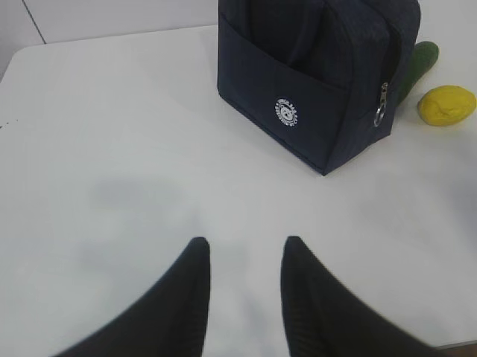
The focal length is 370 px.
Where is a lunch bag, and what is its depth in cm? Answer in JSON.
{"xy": [313, 82], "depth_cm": 36.5}
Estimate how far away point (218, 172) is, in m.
0.455
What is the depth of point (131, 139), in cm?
49.8
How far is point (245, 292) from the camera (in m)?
0.357
